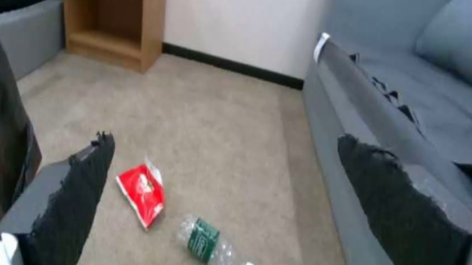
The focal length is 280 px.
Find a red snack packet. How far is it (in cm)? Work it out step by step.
Position in the image: (141, 184)
Endpoints: (130, 203), (162, 184)
Span in pixels = √((162 - 130)² + (203 - 184)²) = 37 px
Physical span ≈ 8.9 cm
Distance = focal length · physical span / span in pixels = 280 · 8.9 / 37 = 67.4 cm
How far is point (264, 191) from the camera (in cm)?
84.2
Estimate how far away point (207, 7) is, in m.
1.460
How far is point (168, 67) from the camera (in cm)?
142.7
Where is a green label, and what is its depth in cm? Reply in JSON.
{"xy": [203, 238], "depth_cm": 59.1}
